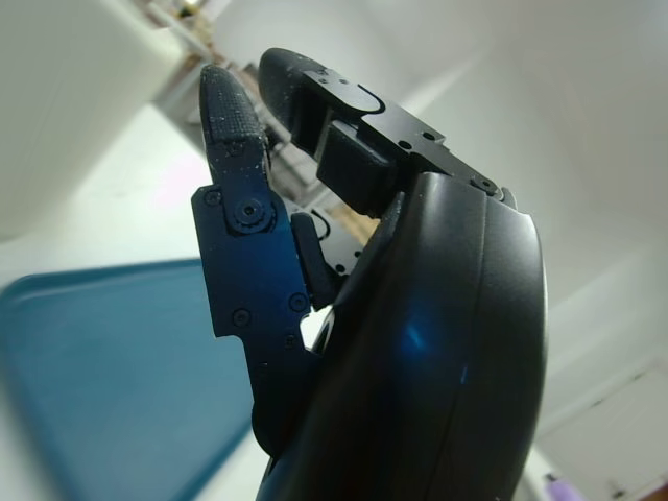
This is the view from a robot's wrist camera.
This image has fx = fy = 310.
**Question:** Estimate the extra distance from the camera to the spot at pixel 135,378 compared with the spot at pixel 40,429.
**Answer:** 0.052 m.

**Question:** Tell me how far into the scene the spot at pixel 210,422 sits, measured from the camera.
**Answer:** 0.228 m.

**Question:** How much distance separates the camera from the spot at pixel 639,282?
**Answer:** 2.788 m.

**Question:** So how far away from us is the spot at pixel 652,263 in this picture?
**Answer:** 2.734 m.

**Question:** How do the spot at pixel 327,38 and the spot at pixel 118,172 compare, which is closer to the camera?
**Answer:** The spot at pixel 118,172.

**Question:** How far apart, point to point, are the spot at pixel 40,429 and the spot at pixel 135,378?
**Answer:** 0.056 m.

